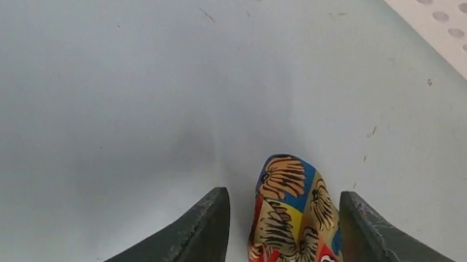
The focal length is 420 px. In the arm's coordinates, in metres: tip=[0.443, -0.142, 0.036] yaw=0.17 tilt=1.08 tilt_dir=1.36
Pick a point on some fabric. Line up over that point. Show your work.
Fabric: at (295, 241)
Where the gripper would land: (281, 199)
Offset right in the picture ~ -0.004 m
Offset up in the picture ~ -0.013 m
Picture right, in the arm's axes = (cos(yaw), sin(yaw)) = (cos(0.17), sin(0.17)) = (0.986, 0.169)
Picture up, in the arm's axes = (-sin(yaw), cos(yaw)) = (-0.169, 0.986)
Move = offset right * picture right + offset up * picture up = -0.004 * (0.986, 0.169) + (-0.013) * (-0.169, 0.986) = (-0.002, -0.013) m
Goal = tip + move = (0.443, -0.142) + (-0.002, -0.013) = (0.441, -0.155) m
Length of the move = sqrt((-0.002)**2 + (-0.013)**2) = 0.013 m
Lined up already (within 0.02 m)? 0.013 < 0.02, so yes
